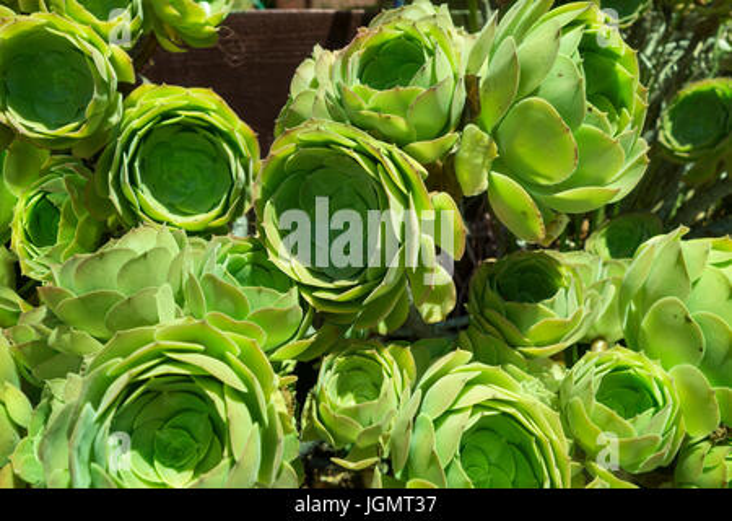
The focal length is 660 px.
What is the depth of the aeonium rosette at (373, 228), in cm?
42.3
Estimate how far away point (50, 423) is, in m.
0.412
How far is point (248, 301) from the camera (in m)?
0.431
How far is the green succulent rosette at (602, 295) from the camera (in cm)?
51.5
